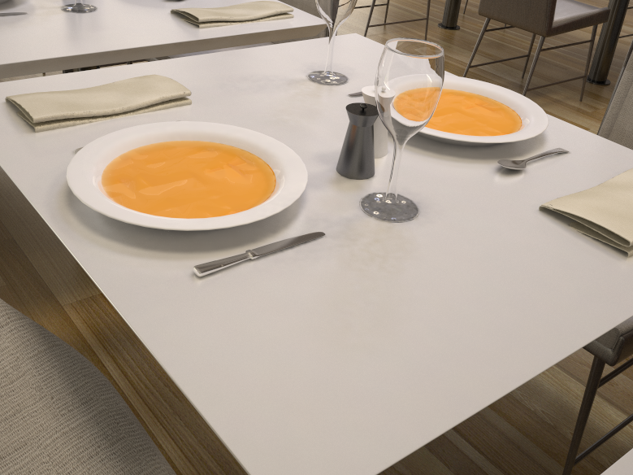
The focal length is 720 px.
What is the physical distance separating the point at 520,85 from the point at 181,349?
3499 mm

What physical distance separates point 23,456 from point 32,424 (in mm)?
47

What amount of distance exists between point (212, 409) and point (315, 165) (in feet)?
1.70

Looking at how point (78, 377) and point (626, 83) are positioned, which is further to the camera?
point (626, 83)

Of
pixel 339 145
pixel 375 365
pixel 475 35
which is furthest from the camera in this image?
pixel 475 35

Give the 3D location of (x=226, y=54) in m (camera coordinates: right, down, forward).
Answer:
(-0.19, -0.39, 1.51)

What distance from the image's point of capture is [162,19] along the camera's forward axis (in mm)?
1689

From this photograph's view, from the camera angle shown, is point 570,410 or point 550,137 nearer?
point 550,137

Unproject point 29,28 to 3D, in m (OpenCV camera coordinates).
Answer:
(-0.62, -0.45, 1.54)

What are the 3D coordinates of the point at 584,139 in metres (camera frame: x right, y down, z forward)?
(0.48, -0.17, 1.28)

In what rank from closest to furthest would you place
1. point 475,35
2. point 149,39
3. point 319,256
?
point 319,256
point 149,39
point 475,35

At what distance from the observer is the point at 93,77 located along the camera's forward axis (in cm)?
132

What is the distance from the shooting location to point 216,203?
927 mm

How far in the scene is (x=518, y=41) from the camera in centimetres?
463

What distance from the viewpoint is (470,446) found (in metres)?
1.66

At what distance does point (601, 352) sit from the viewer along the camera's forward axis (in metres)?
1.29

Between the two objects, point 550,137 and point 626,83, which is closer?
point 550,137

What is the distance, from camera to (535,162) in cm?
117

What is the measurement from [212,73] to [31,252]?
1053 millimetres

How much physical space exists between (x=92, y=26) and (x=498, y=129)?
0.94 m

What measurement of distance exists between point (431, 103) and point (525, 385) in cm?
117

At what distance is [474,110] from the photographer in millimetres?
1297

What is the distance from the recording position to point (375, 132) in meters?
1.11
